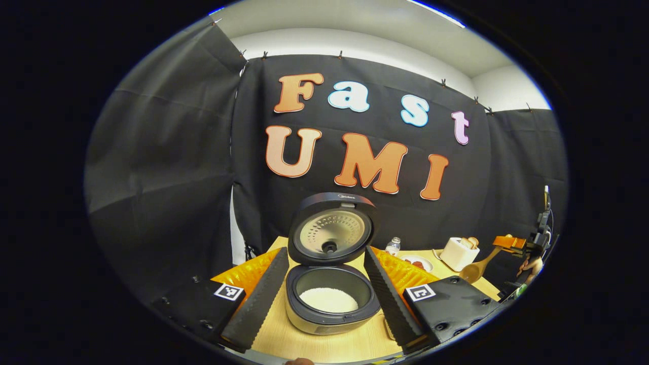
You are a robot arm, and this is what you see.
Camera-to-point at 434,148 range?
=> 796 millimetres.
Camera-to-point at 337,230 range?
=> 389 millimetres.
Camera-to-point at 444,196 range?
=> 833 millimetres.
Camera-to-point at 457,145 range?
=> 778 millimetres.
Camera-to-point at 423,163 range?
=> 815 millimetres.
